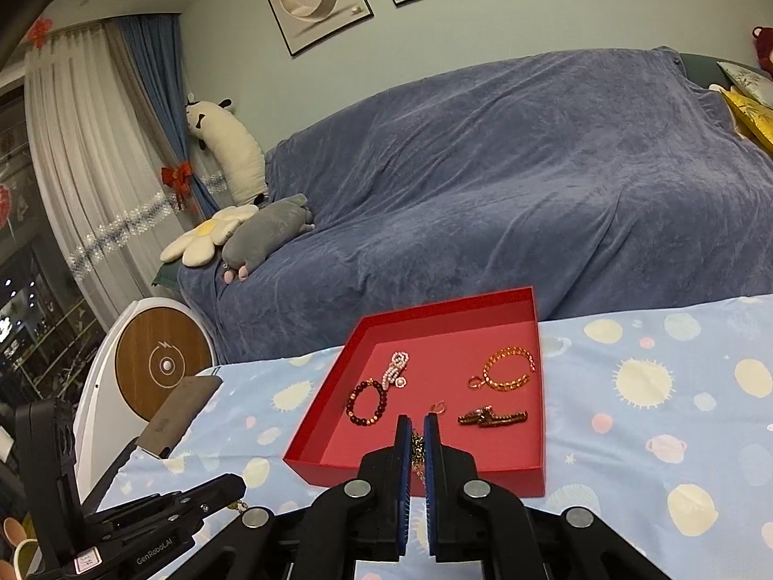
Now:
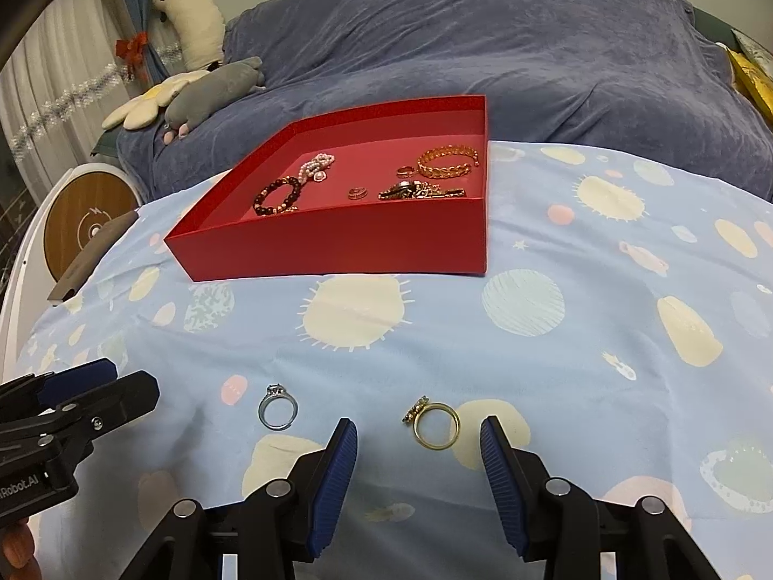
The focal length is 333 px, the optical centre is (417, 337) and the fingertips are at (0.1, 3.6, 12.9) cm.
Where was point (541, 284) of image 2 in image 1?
[585, 494]
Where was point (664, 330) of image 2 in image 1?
[671, 518]
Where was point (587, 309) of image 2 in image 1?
[617, 512]
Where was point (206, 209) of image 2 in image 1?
[311, 425]
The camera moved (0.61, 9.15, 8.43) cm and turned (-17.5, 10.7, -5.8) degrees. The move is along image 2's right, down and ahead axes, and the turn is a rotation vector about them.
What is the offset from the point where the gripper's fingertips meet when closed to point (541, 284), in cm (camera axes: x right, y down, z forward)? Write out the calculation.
Same point in image 1: (585, 494)
Lens distortion: too large to triangulate
Estimated depth ≈ 17.9 cm
Right of the camera ≈ 7.1 cm
Down from the camera ≈ -3.1 cm
Offset = (right, down, depth) - fingertips = (7.1, -3.1, 17.9) - (0.1, 3.6, 12.9) = (7.0, -6.7, 5.0) cm
Between the fingers? no
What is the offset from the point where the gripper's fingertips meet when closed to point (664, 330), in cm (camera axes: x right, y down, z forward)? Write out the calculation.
Same point in image 1: (671, 518)
Lens distortion: too large to triangulate
Estimated depth ≈ 14.4 cm
Right of the camera ≈ 13.5 cm
Down from the camera ≈ -0.4 cm
Offset = (right, down, depth) - fingertips = (13.5, -0.4, 14.4) - (0.1, 3.6, 12.9) = (13.4, -4.0, 1.5) cm
Between the fingers? no
